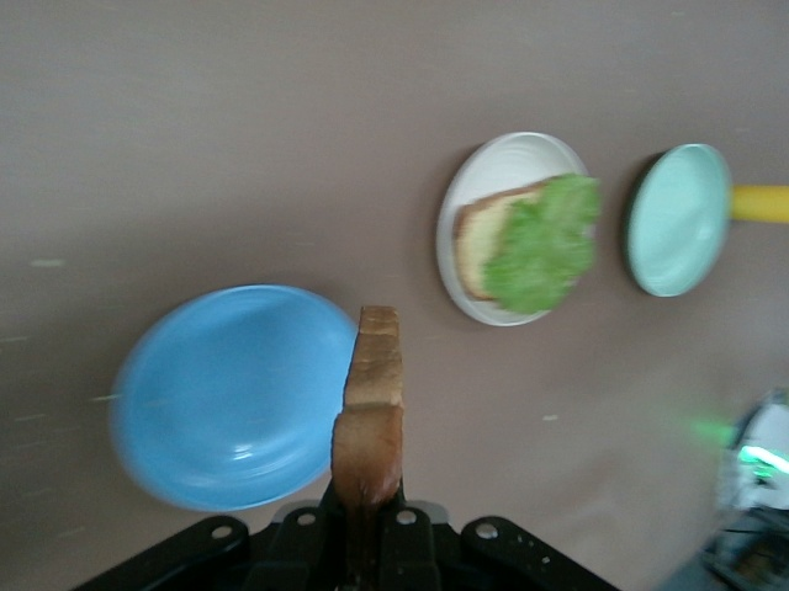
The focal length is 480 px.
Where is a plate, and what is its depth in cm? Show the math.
Position in the image: (228, 393)
Edge pixels: (204, 510), (250, 285)
Apparent size = sqrt((250 - 204)^2 + (510 - 285)^2) = 230 px
Physical size ≈ 19.4 cm
Distance from the camera = focal length * physical size / apparent size = 480 * 19.4 / 230 = 40.5 cm
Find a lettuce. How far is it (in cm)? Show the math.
Position in the image: (546, 246)
Edge pixels: (518, 311), (577, 175)
Apparent size = sqrt((577 - 518)^2 + (311 - 175)^2) = 148 px
Physical size ≈ 15.7 cm
Distance from the camera = focal length * physical size / apparent size = 480 * 15.7 / 148 = 50.9 cm
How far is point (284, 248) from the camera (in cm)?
40.3
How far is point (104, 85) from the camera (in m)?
0.317
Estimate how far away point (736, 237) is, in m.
0.746
